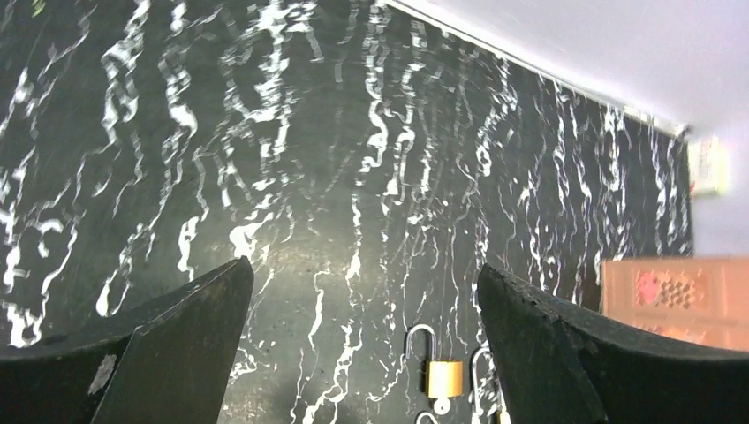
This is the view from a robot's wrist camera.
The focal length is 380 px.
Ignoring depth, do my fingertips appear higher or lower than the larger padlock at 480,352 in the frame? Higher
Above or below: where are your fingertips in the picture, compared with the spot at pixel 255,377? Above
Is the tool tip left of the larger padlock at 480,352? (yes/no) Yes
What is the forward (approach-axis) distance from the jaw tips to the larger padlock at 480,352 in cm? Approximately 9.6 centimeters
